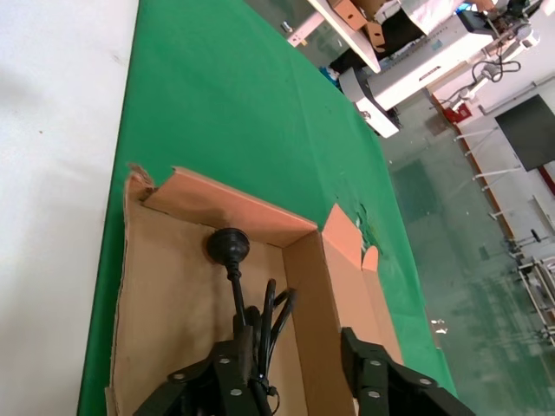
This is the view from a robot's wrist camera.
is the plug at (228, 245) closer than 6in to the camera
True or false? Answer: False
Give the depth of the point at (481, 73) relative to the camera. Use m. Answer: 2.575m from the camera.
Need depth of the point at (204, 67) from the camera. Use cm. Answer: About 42.6cm.
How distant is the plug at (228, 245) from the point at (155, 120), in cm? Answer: Looks like 14.6cm.
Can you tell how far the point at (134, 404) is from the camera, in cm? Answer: About 20.6cm from the camera.
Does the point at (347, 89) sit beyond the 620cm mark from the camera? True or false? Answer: False
